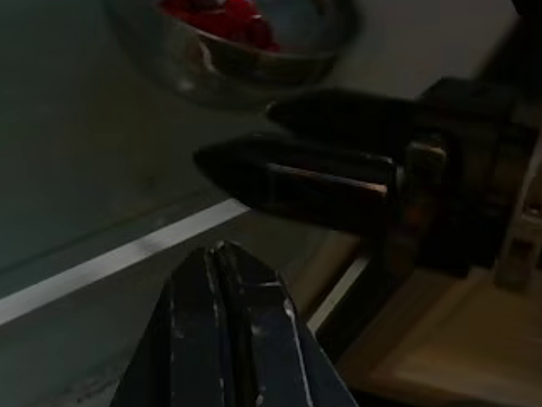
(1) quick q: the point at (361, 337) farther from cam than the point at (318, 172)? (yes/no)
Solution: yes
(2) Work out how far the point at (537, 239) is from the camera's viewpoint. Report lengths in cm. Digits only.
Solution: 20.2
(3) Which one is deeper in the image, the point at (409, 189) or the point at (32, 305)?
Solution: point at (32, 305)
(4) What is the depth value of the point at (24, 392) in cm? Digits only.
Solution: 41.2
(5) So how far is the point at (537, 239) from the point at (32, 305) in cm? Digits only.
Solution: 21.7
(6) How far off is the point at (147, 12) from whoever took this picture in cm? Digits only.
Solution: 38.4
